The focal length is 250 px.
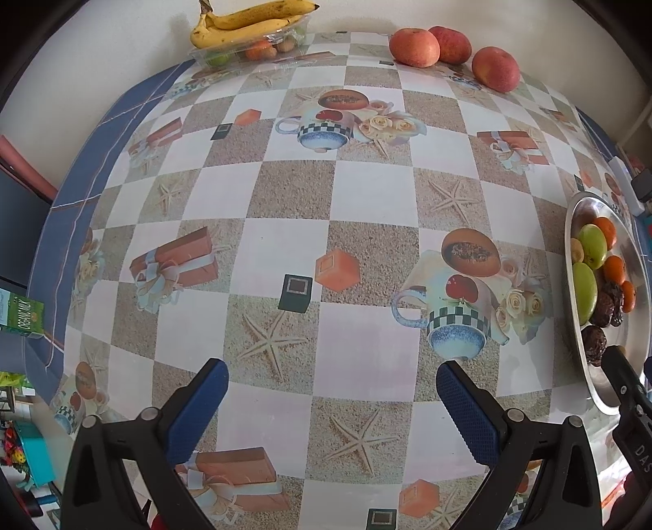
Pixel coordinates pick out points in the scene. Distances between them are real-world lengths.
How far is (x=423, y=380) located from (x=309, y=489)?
10.8cm

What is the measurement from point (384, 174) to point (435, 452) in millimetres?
213

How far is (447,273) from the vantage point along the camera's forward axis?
163mm

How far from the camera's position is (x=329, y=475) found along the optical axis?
13.2 cm

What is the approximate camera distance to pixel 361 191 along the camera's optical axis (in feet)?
0.601

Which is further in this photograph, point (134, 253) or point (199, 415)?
point (134, 253)

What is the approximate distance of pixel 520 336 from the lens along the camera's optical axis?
14.8 cm

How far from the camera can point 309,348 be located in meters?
0.156

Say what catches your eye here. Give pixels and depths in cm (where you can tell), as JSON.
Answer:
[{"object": "green carton", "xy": [23, 316]}, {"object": "checked tablecloth", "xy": [367, 196], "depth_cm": 18.2}]

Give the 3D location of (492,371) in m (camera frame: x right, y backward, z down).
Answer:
(0.115, -0.143, 0.060)

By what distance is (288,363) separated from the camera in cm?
15.5

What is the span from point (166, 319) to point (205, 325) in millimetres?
39

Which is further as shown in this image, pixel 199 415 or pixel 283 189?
pixel 283 189

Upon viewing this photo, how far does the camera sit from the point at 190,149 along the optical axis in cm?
21.1

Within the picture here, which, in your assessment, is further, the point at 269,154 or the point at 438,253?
the point at 269,154

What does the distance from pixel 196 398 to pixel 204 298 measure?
112mm

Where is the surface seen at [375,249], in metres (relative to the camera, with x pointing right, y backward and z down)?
(0.031, -0.170, -0.026)

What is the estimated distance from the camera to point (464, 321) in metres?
0.153
